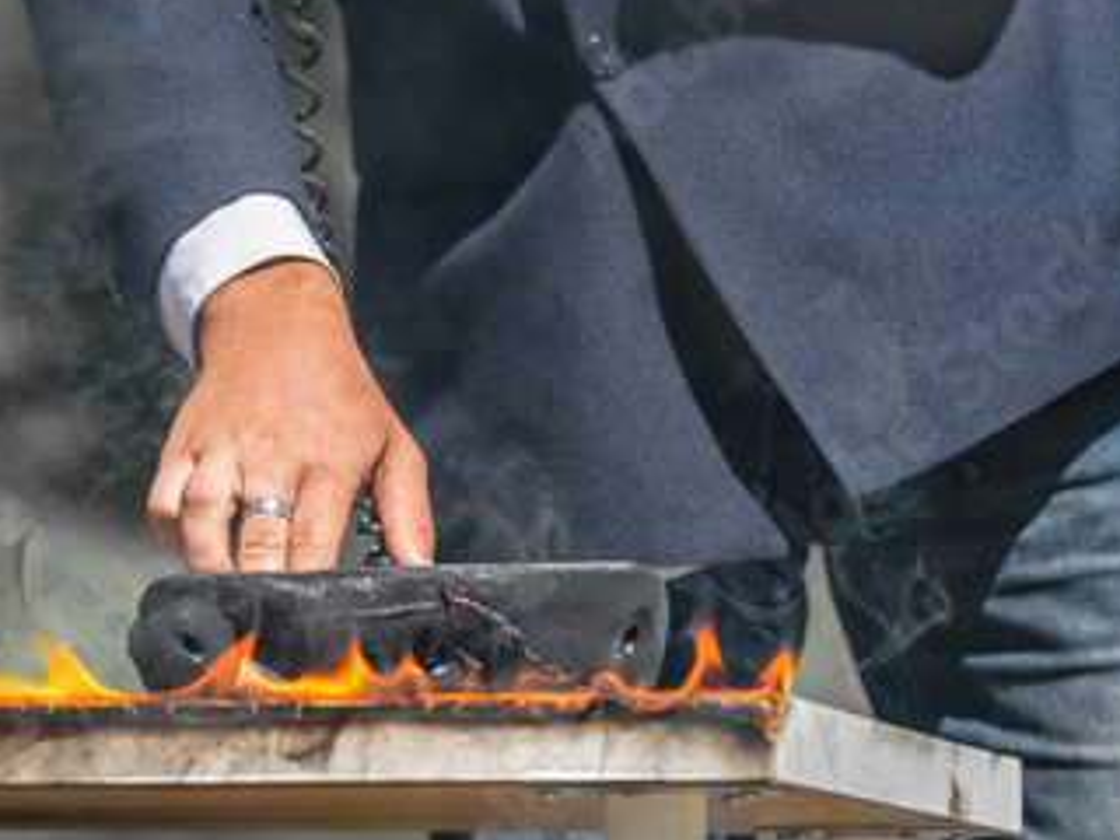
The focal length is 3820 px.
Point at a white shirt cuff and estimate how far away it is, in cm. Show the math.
Pixel: (229, 257)
Edges: (162, 313), (292, 204)
Span in pixels = sqrt((292 - 162)**2 + (313 - 204)**2) = 170 px
True span ~ 8.5 cm
Depth = focal length * true span / span in pixels = 3820 * 8.5 / 170 = 191.0 cm
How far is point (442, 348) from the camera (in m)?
2.14
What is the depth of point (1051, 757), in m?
1.98
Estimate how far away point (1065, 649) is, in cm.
197.3
